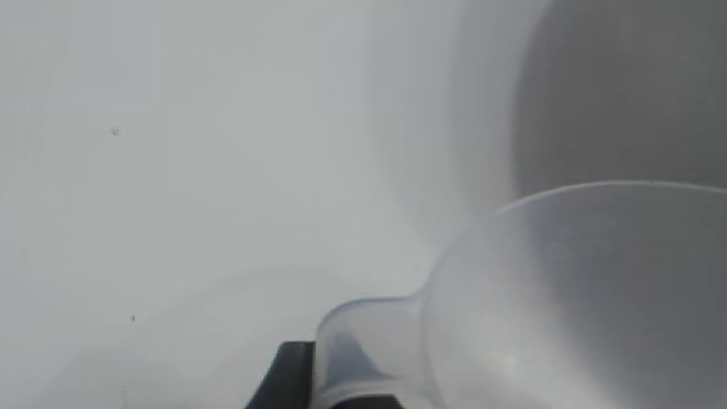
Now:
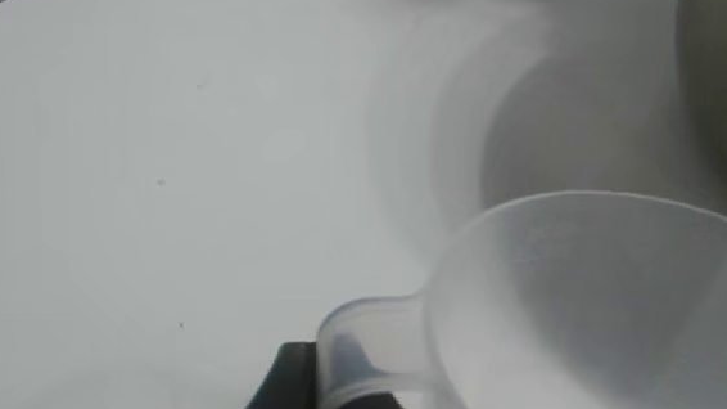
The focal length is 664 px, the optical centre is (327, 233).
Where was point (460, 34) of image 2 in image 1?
out of view
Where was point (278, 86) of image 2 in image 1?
[253, 1]
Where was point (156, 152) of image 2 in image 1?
[105, 103]
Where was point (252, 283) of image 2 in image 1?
[217, 276]
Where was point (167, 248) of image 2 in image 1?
[120, 233]
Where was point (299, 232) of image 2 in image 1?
[275, 206]
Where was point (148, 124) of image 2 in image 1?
[96, 64]
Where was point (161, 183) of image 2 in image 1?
[112, 145]
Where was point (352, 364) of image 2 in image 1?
on the gripper
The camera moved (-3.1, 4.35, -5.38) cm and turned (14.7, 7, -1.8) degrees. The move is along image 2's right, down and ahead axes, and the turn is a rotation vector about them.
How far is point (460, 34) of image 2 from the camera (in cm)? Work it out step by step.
Match in image 1: out of view, so can't triangulate
Depth ≈ 31.3 cm
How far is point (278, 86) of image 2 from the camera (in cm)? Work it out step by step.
Match in image 1: (253, 1)
Lens distortion: small
Corrected for the turn = (253, 1) rotated by (-14.7, -7, 1.8) degrees = (180, 174)
Shift in x = 180 - 278 = -98 px
Pixels from centre = 180 - 327 = -147 px
Depth = (focal length · move right - pixels from centre · move ahead) / shift = (664 · (-3.1) - (-147) · (-5.38)) / (-98) = (-2058.4 - 790.86) / (-98) = -2849.26 / (-98) = 29.1 cm
